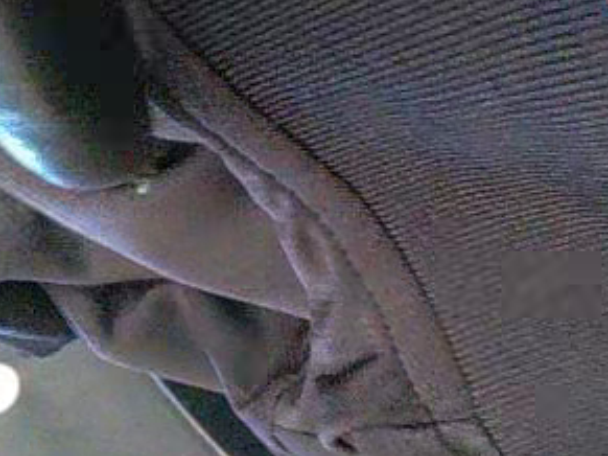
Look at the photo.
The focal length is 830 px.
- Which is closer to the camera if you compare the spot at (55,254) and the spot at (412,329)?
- the spot at (412,329)
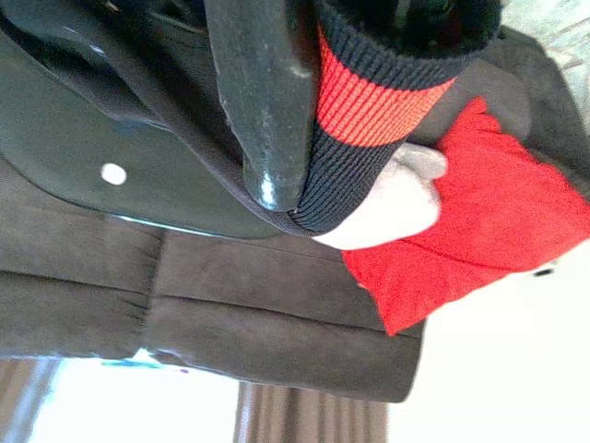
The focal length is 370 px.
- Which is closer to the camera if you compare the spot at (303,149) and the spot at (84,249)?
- the spot at (303,149)
